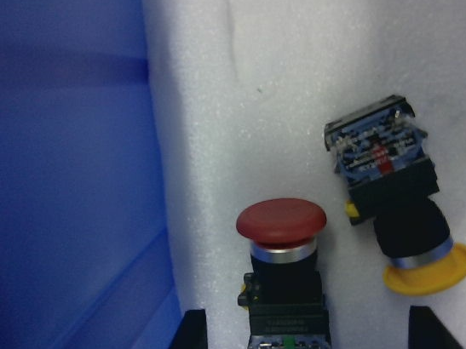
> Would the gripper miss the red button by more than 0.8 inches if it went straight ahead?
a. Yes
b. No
a
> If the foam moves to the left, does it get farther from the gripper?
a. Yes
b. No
a
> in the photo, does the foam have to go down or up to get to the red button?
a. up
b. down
b
